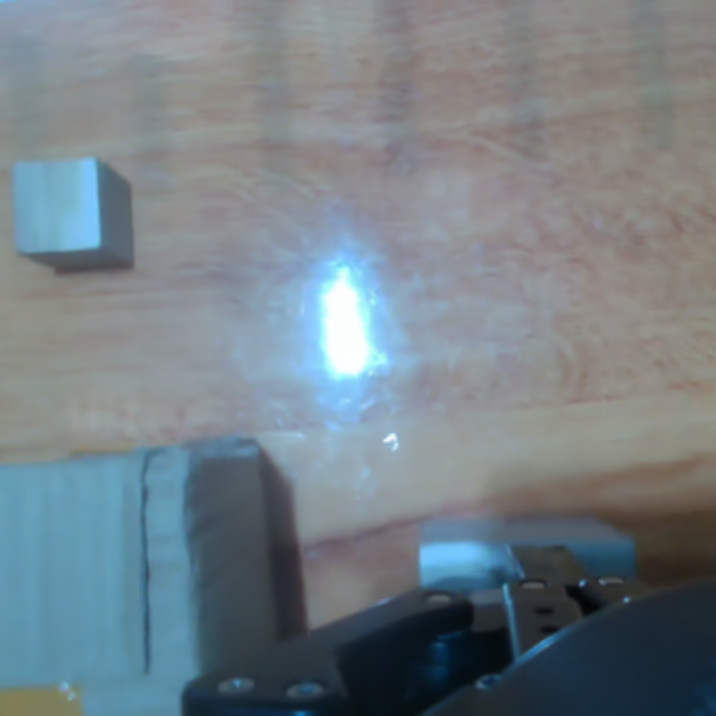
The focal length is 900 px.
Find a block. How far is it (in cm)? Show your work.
Pixel: (70, 195)
Opposite edges: (15, 218), (130, 211)
Span in pixels = √((130 − 15)² + (218 − 211)²) = 115 px
Actual span ≈ 3.8 cm
Distance from the camera = focal length × actual span / span in pixels = 900 × 3.8 / 115 = 29.7 cm
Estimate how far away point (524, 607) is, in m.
0.13
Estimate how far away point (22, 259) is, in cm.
32.5
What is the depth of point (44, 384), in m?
0.32
